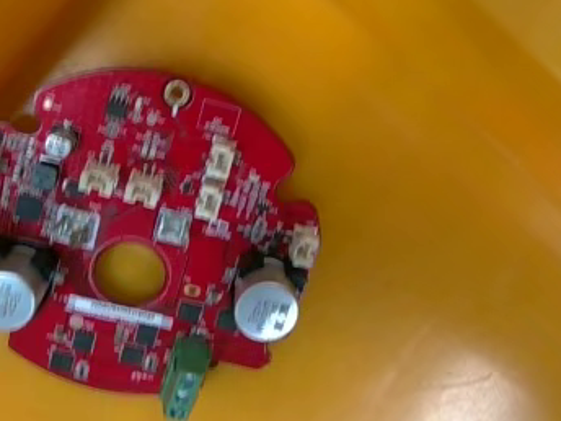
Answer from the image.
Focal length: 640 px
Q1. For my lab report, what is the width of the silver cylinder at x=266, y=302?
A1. 1.5 centimeters

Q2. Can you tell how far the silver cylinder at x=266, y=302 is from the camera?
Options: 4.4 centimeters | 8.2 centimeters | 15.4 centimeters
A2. 15.4 centimeters

